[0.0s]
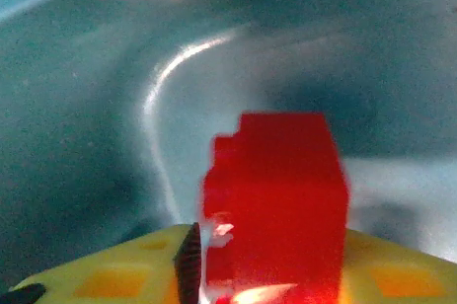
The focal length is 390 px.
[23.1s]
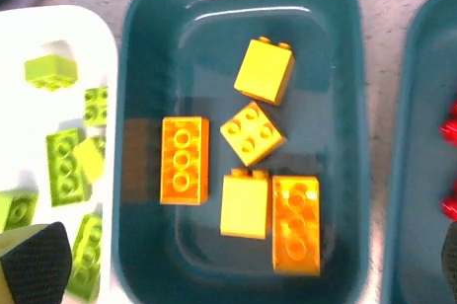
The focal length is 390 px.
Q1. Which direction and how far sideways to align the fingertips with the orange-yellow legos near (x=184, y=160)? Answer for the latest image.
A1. left 5.4 centimeters

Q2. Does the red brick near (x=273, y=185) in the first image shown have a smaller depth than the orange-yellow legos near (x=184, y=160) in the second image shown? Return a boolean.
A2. true

